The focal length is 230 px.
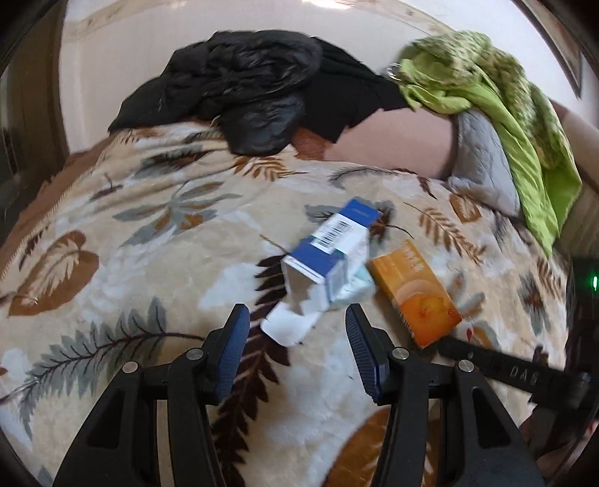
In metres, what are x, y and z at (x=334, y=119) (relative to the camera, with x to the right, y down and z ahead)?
(0.081, -0.294, 0.457)

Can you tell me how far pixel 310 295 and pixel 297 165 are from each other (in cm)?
32.9

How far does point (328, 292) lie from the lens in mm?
174

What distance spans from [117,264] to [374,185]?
1.366ft

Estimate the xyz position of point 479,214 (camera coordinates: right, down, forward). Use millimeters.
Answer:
(429, -83, 418)

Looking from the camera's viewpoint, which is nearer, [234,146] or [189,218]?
[189,218]

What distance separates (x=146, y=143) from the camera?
356 mm

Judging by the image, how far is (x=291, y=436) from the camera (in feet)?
0.383

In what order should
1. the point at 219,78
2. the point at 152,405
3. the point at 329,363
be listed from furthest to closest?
the point at 219,78 → the point at 329,363 → the point at 152,405

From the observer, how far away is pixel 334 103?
0.444 metres

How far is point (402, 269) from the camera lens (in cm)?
21.4

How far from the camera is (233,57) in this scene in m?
0.350

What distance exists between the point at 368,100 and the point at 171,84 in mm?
466

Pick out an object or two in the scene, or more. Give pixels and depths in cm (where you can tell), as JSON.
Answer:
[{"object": "grey quilted cushion", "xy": [483, 157], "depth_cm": 42.7}, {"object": "green cloth", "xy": [505, 94]}, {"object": "torn blue-and-white box", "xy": [330, 247], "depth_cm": 18.3}]

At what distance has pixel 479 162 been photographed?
43.5cm

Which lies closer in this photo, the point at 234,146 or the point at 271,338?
the point at 271,338

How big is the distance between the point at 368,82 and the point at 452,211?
38.0 cm

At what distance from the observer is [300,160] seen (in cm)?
44.8
